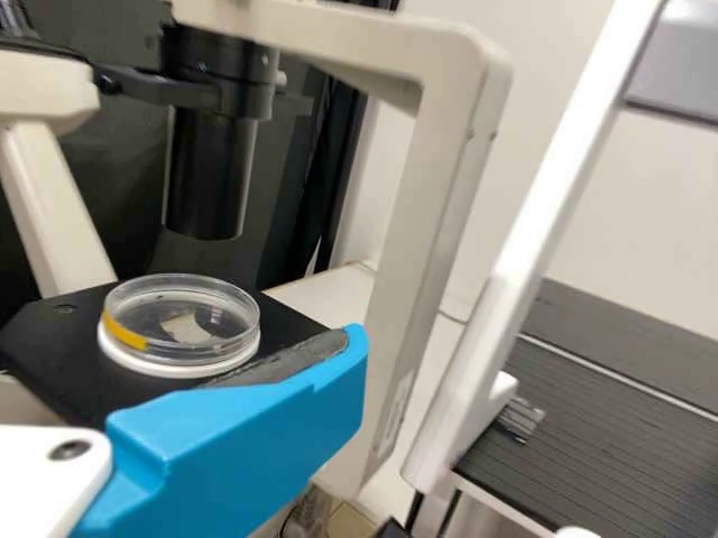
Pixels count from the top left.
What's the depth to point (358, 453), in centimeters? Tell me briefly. 27.1 centimetres, roughly.
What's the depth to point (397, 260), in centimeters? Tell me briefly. 24.3 centimetres, roughly.
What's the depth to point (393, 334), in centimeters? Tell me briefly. 25.1 centimetres, roughly.
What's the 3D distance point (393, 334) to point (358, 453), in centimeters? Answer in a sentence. That's roughly 7.1 centimetres.
